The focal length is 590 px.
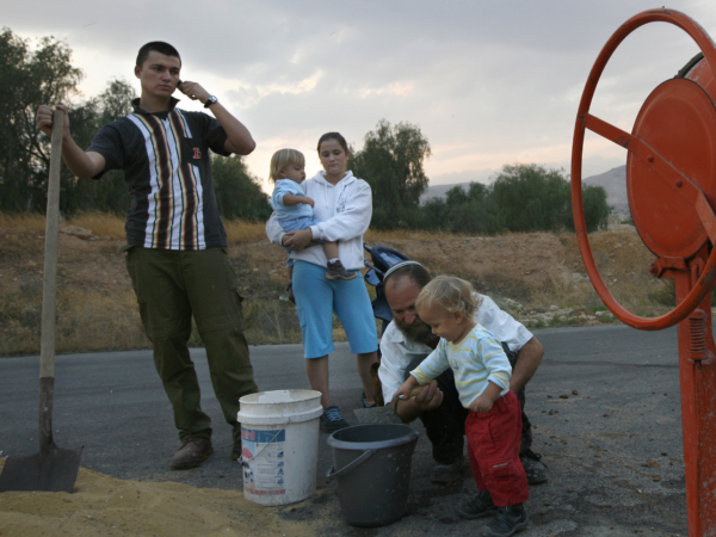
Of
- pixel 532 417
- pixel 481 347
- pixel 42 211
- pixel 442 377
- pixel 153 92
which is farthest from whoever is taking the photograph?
pixel 42 211

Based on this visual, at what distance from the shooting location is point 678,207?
6.60 feet

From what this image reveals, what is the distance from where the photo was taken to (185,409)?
3500mm

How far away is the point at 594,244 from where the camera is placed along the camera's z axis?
28594mm

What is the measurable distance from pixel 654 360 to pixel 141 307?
17.4ft

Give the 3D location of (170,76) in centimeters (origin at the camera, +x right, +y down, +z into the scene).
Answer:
(-111, -114, 348)

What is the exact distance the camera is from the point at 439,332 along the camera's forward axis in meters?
2.48

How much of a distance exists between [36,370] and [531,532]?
6555 mm

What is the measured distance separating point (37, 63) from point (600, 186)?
3657cm

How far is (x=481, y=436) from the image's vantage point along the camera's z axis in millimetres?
2426

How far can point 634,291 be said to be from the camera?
18.2 m

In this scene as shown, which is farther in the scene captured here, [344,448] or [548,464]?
[548,464]

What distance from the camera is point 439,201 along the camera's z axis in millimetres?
47305

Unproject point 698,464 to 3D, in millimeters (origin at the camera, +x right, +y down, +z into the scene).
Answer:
(1118, 644, 1943)

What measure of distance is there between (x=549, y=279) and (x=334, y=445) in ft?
77.0

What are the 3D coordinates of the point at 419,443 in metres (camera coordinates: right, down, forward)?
(0.39, 1.10, 3.71)

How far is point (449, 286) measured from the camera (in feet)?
7.90

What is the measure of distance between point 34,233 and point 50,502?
21.0 m

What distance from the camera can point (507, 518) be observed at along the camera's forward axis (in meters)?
2.37

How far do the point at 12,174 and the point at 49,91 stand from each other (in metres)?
3.84

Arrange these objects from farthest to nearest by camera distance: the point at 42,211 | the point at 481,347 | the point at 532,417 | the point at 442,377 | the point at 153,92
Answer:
the point at 42,211 > the point at 532,417 > the point at 153,92 > the point at 442,377 > the point at 481,347

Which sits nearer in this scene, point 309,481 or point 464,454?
point 309,481

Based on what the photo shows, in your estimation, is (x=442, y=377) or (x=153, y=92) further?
(x=153, y=92)
